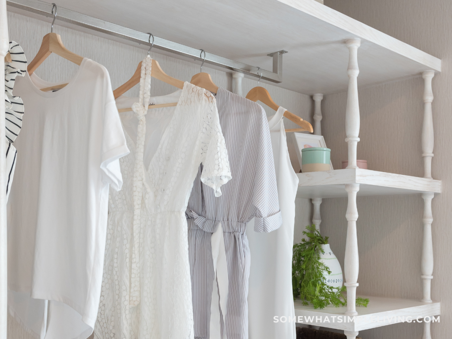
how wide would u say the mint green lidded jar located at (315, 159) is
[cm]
11.2 centimeters
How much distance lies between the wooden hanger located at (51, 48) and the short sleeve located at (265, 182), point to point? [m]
0.776 meters
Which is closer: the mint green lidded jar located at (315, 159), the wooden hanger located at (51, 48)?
The wooden hanger
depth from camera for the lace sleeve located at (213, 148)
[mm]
2069 millimeters
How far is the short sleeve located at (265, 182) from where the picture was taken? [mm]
2220 millimeters
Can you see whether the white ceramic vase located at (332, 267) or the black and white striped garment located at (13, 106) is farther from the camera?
The white ceramic vase
